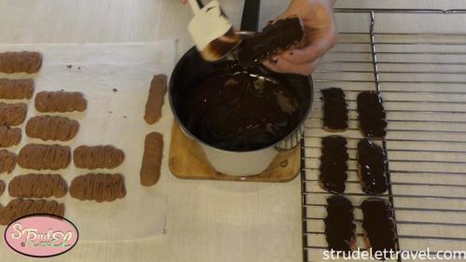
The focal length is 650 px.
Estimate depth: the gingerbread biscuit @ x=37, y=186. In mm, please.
844 mm
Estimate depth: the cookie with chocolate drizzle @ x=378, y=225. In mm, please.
793 mm
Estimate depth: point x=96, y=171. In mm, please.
867 mm
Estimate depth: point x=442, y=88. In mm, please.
913 mm
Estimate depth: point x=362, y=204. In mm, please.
814 mm
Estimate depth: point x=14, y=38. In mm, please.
997 mm
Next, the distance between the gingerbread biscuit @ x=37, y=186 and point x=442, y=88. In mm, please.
570 mm
